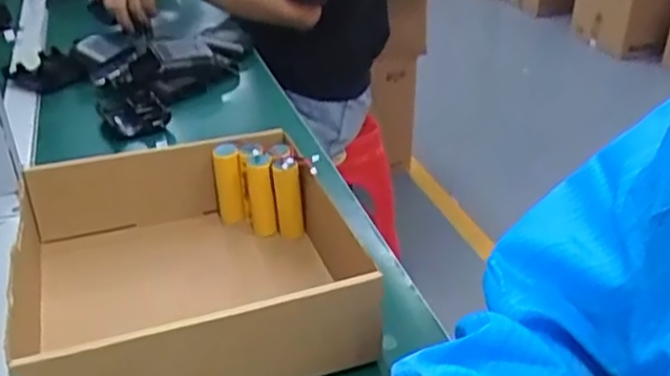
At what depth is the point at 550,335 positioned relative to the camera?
0.376 m

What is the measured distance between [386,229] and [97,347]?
1.199m

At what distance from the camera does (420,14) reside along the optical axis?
1868 millimetres

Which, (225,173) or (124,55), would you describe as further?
(124,55)

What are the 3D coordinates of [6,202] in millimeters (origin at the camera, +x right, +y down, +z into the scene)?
(-315, 14, 669)

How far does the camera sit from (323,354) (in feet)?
1.479

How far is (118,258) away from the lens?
24.81 inches

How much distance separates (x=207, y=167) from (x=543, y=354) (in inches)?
13.81

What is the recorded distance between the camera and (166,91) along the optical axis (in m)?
0.867

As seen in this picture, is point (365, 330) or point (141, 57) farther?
point (141, 57)

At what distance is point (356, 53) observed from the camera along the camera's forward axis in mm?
1247

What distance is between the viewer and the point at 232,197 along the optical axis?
618mm

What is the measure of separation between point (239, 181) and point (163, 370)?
232 mm

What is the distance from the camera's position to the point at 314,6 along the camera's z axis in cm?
117.0

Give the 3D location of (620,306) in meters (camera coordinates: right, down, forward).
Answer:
(0.141, 0.058, 0.344)

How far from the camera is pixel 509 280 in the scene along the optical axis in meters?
0.401

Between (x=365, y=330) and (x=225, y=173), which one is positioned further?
(x=225, y=173)

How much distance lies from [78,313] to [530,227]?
42.5 centimetres

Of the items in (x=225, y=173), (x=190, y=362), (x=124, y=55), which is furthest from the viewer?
(x=124, y=55)

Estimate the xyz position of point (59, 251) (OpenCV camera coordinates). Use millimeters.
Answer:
(-242, 56, 611)

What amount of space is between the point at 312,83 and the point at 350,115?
132mm

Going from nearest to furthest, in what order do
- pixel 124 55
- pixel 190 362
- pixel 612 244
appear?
pixel 612 244 < pixel 190 362 < pixel 124 55

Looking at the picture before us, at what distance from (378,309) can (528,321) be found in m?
0.105
